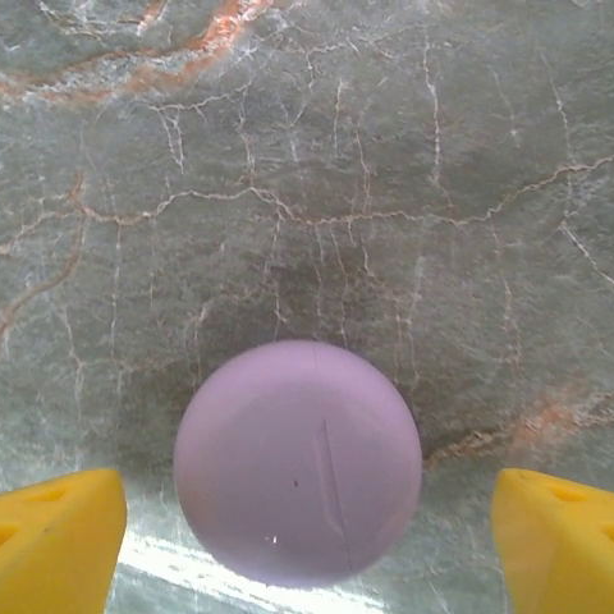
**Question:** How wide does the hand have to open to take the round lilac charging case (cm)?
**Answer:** about 4.6 cm

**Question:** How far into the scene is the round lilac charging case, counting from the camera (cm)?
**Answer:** about 8.7 cm

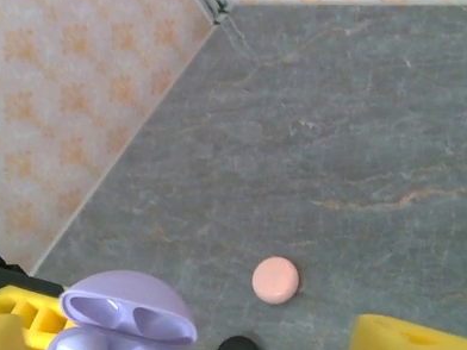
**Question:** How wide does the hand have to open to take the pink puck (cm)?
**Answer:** about 4.7 cm

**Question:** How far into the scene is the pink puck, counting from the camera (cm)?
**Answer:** about 48.0 cm

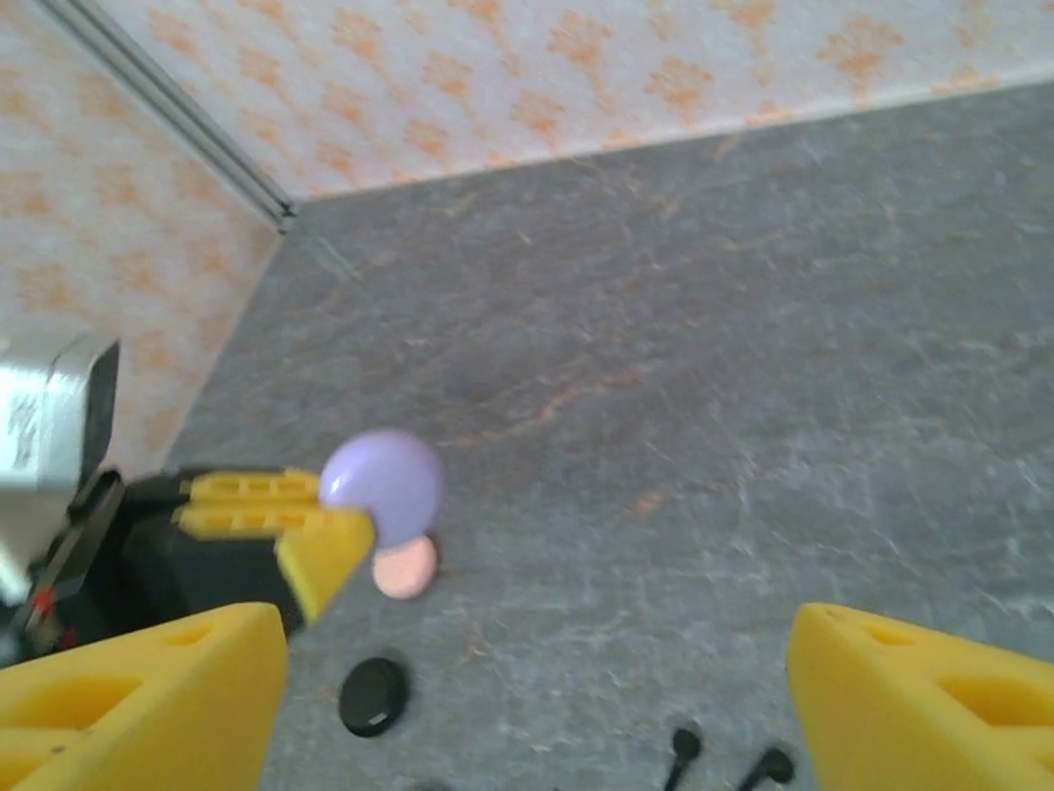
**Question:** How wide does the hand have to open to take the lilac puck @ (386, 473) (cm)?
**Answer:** about 3.2 cm

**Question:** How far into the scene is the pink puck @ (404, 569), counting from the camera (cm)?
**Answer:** about 46.0 cm

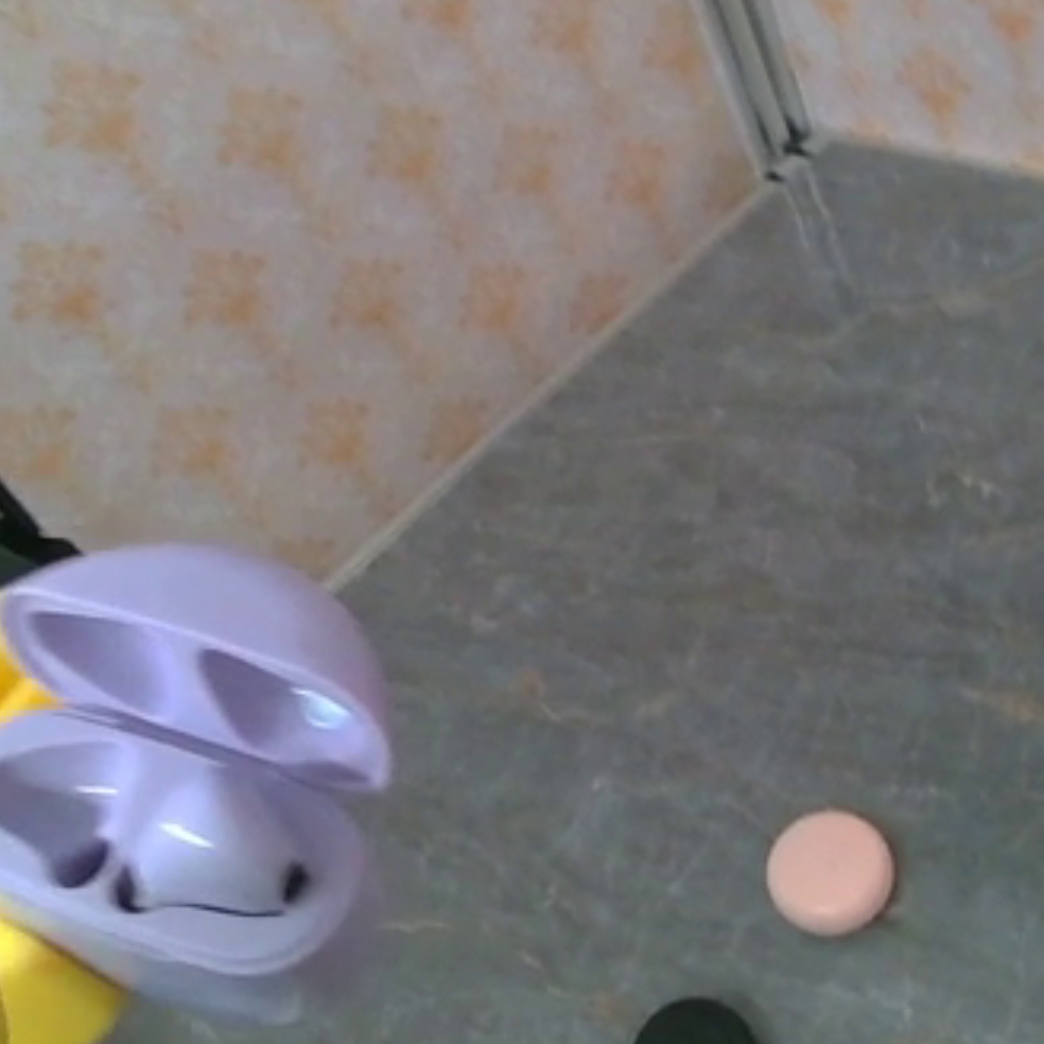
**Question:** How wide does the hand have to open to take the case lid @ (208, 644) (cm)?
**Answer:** about 2.2 cm

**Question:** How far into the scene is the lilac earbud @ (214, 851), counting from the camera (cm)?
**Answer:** about 12.1 cm

